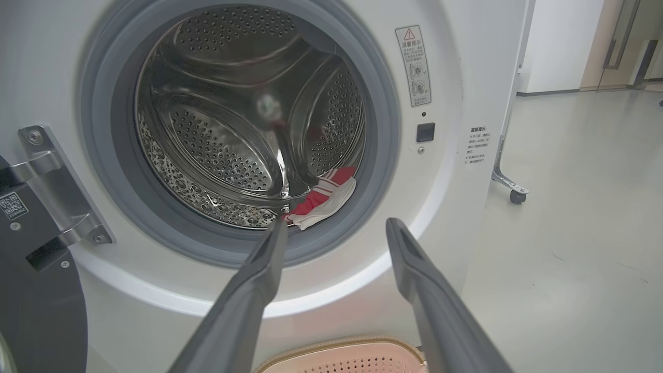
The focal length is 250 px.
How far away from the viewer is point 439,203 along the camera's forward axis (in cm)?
29.8

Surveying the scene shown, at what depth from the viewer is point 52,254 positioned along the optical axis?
0.22 meters

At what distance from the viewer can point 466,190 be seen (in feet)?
0.97

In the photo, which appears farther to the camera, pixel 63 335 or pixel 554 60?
pixel 554 60

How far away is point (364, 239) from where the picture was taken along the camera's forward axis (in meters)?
0.32

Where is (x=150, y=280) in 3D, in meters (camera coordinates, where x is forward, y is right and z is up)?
(0.303, -0.224, -0.100)

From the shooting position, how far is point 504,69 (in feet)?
0.79

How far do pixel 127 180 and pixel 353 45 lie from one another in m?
0.26

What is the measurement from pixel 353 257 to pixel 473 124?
204 millimetres

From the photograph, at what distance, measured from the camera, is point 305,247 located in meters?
0.32

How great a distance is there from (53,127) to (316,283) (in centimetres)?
31.2

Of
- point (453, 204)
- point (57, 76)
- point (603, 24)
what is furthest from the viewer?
point (603, 24)

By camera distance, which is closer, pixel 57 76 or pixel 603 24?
pixel 57 76

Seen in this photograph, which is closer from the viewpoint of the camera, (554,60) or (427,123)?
(427,123)

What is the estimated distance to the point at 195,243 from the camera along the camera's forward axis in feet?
0.97

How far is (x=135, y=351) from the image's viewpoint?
1.116 ft

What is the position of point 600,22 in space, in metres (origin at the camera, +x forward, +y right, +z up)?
(2.260, 2.606, 1.725)

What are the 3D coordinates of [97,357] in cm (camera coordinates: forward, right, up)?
(33.1, -32.8, -22.2)

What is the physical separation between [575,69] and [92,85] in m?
3.71

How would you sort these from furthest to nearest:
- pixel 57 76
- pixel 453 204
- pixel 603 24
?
1. pixel 603 24
2. pixel 453 204
3. pixel 57 76

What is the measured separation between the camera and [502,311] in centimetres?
62.6

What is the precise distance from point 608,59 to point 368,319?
386.0 centimetres

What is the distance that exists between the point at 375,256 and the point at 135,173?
29.5cm
